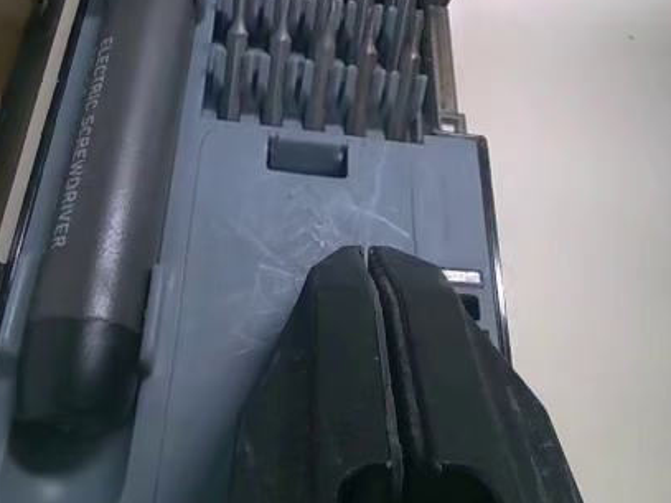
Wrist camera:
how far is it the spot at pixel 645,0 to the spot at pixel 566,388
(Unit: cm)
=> 11.2 centimetres
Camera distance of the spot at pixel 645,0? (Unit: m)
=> About 0.171 metres from the camera.
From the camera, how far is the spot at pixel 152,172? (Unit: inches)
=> 4.0 inches or so.
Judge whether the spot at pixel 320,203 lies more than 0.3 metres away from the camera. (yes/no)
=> No.
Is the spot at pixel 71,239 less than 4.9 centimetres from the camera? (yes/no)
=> No.
